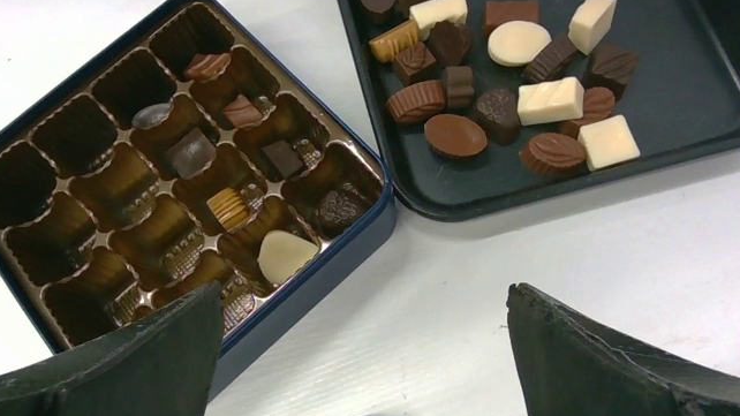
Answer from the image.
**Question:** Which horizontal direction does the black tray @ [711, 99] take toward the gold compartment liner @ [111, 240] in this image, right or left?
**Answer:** left

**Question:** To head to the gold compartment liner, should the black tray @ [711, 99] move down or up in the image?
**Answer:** down

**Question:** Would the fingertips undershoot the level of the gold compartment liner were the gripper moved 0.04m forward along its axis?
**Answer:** Yes.

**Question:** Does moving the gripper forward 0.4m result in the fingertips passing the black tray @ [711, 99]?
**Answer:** Yes.

